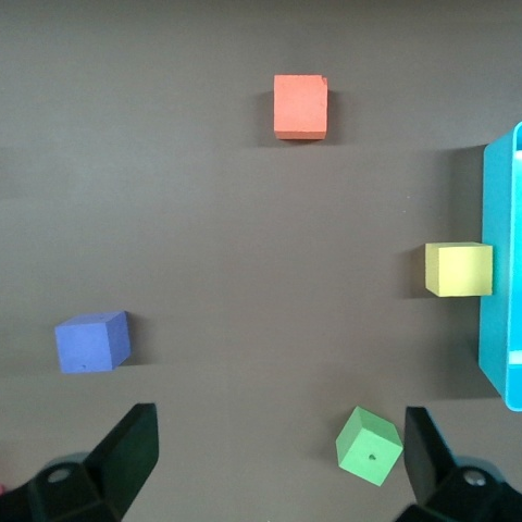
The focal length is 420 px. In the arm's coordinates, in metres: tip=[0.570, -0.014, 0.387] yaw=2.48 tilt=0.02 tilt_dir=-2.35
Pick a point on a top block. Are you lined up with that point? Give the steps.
Top block: at (299, 95)
Going straight down, the gripper lands at: (301, 278)
Error right in the picture ≈ 0.001 m
Error up in the picture ≈ 0.215 m
Picture right, in the arm's axes = (cos(yaw), sin(yaw)) = (cos(2.48), sin(2.48)) = (-0.789, 0.614)
Picture up, in the arm's axes = (-sin(yaw), cos(yaw)) = (-0.614, -0.789)
Move = error right * picture right + error up * picture up = 0.001 * (-0.789, 0.614) + 0.215 * (-0.614, -0.789) = (-0.133, -0.169) m
Goal = tip + move = (0.570, -0.014) + (-0.133, -0.169) = (0.437, -0.183) m
Length of the move = sqrt((-0.133)^2 + (-0.169)^2) = 0.215 m
Lined up (within 0.02 m)? 0.215 >= 0.02, so no
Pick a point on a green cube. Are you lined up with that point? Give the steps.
Green cube: at (369, 443)
Going straight down, the gripper lands at: (301, 278)
Error right in the picture ≈ 0.083 m
Error up in the picture ≈ -0.201 m
Picture right, in the arm's axes = (cos(yaw), sin(yaw)) = (cos(2.48), sin(2.48)) = (-0.789, 0.614)
Picture up, in the arm's axes = (-sin(yaw), cos(yaw)) = (-0.614, -0.789)
Move = error right * picture right + error up * picture up = 0.083 * (-0.789, 0.614) + (-0.201) * (-0.614, -0.789) = (0.058, 0.210) m
Goal = tip + move = (0.570, -0.014) + (0.058, 0.210) = (0.628, 0.196) m
Length of the move = sqrt(0.058^2 + 0.210^2) = 0.218 m
Lined up (within 0.02 m)? 0.218 >= 0.02, so no
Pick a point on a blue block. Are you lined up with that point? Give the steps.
Blue block: at (94, 343)
Going straight down, the gripper lands at: (301, 278)
Error right in the picture ≈ -0.248 m
Error up in the picture ≈ -0.067 m
Picture right, in the arm's axes = (cos(yaw), sin(yaw)) = (cos(2.48), sin(2.48)) = (-0.789, 0.614)
Picture up, in the arm's axes = (-sin(yaw), cos(yaw)) = (-0.614, -0.789)
Move = error right * picture right + error up * picture up = -0.248 * (-0.789, 0.614) + (-0.067) * (-0.614, -0.789) = (0.237, -0.099) m
Goal = tip + move = (0.570, -0.014) + (0.237, -0.099) = (0.807, -0.113) m
Length of the move = sqrt(0.237^2 + (-0.099)^2) = 0.257 m
Lined up (within 0.02 m)? 0.257 >= 0.02, so no
